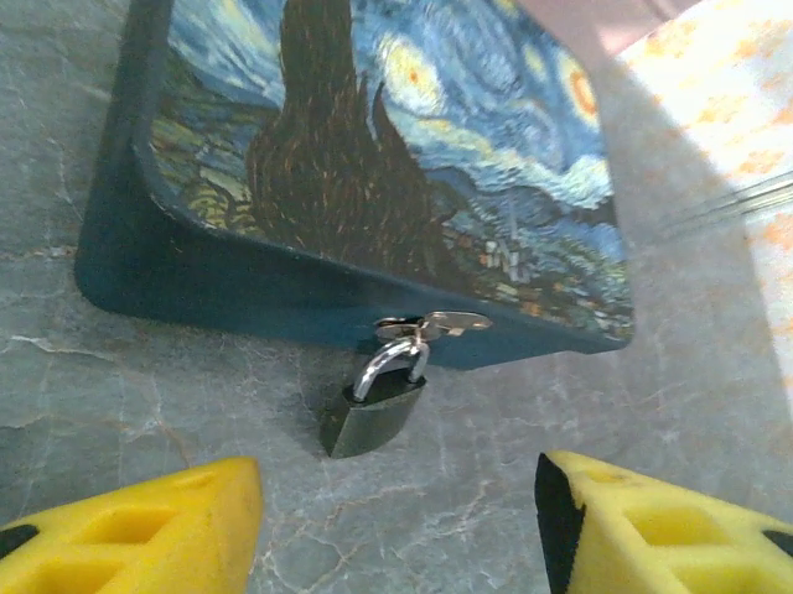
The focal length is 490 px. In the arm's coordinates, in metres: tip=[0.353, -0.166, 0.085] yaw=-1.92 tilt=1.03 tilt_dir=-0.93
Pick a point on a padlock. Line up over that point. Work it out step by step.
Padlock: at (373, 408)
Spot straight below the gripper: (233, 478)
Error right in the picture ≈ 0.031 m
Error up in the picture ≈ 0.021 m
Picture right, in the arm's axes = (cos(yaw), sin(yaw)) = (cos(-1.92), sin(-1.92)) = (-0.342, -0.940)
Picture up, in the arm's axes = (-sin(yaw), cos(yaw)) = (0.940, -0.342)
Move = error right · picture right + error up · picture up = 0.031 · (-0.342, -0.940) + 0.021 · (0.940, -0.342) = (0.009, -0.036) m
Goal = tip + move = (0.353, -0.166) + (0.009, -0.036) = (0.362, -0.202) m
Distance to move = √(0.009² + (-0.036)²) = 0.037 m
Lined up before moving (within 0.02 m)? 0.037 ≥ 0.02, so no
